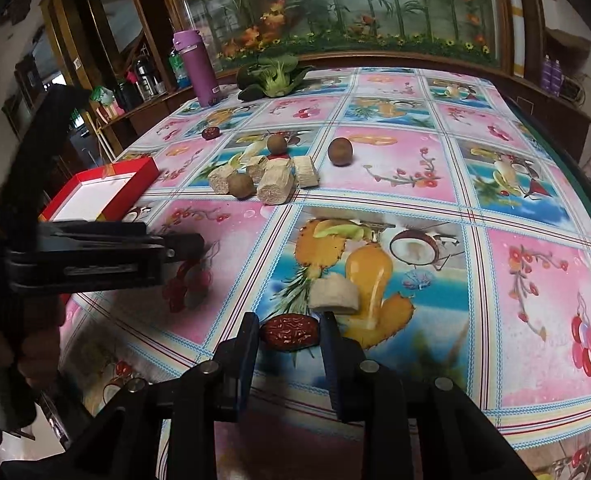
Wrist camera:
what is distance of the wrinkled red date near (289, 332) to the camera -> 11.2 cm.
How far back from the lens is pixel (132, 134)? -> 175.4 cm.
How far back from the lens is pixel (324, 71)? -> 50.0 cm.
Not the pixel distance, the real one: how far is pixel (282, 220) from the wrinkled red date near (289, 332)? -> 9.4 cm.
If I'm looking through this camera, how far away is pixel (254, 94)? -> 44.5 cm.
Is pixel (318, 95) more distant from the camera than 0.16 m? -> Yes.
